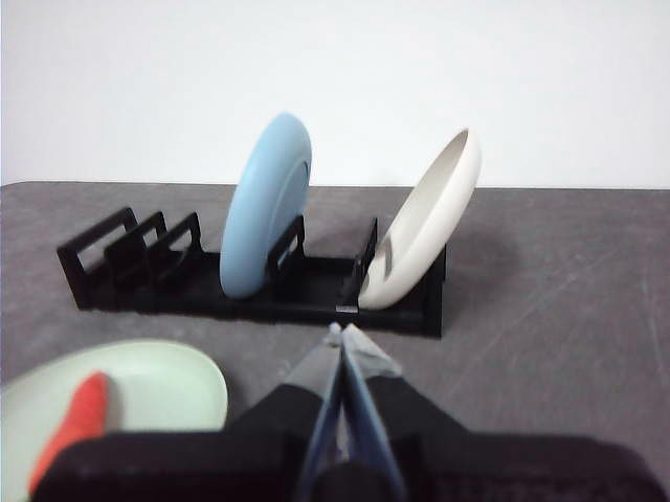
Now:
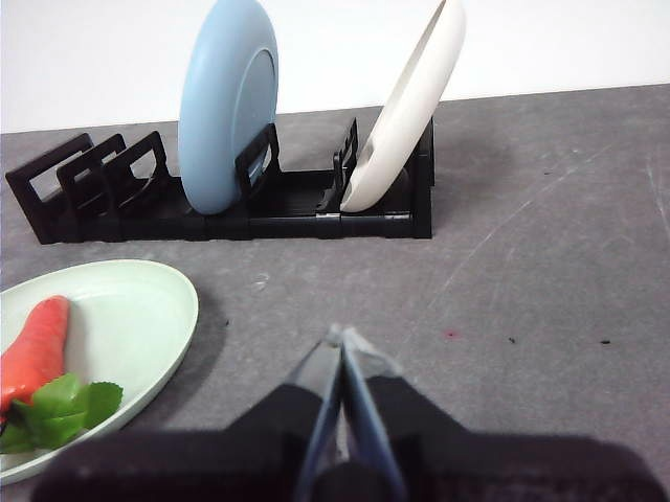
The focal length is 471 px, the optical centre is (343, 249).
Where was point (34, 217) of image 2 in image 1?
[75, 284]
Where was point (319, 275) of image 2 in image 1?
hidden
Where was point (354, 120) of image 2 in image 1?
[375, 220]
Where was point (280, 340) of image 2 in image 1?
hidden
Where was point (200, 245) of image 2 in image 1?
[227, 326]
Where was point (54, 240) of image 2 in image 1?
[92, 306]
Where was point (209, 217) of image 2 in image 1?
[238, 300]
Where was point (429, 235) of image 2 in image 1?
[438, 336]
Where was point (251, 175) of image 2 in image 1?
[279, 261]
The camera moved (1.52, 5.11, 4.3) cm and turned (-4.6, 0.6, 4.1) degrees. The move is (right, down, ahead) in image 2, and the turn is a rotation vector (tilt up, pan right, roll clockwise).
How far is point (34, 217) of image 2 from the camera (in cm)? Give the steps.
In image 1: (75, 284)
Lens distortion: small
With the camera's turn undone = (75, 284) rotated by (4.6, -0.6, -4.1) degrees = (71, 266)
Disparity in y = 266 - 217 = 49 px
Pixels from centre = 266 - 249 = 17 px
Depth = (focal length · move down - pixels from centre · move ahead) / disparity = (471 · 5.11 - 17 · 4.3) / 49 = (2406.81 - 73.1) / 49 = 2333.71 / 49 = 47.6 cm
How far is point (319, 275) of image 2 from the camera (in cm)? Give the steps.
In image 1: hidden, so can't triangulate
Depth ≈ 37.9 cm
